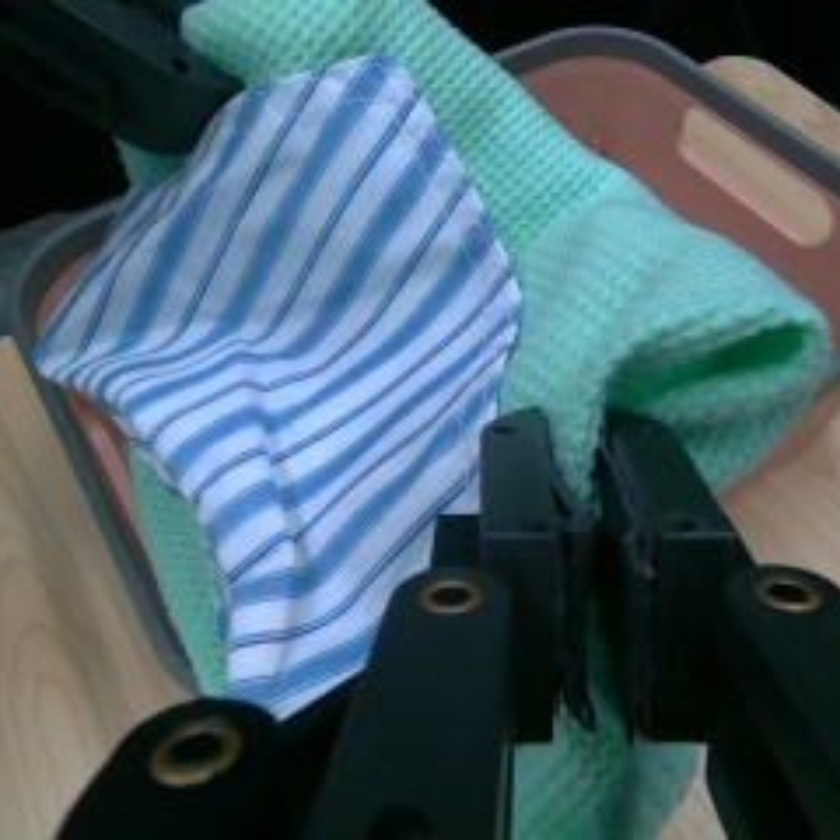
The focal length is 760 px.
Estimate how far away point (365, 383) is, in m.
0.135
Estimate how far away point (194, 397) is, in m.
0.133
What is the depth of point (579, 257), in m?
0.123
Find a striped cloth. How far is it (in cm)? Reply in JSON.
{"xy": [281, 327], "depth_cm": 14.5}
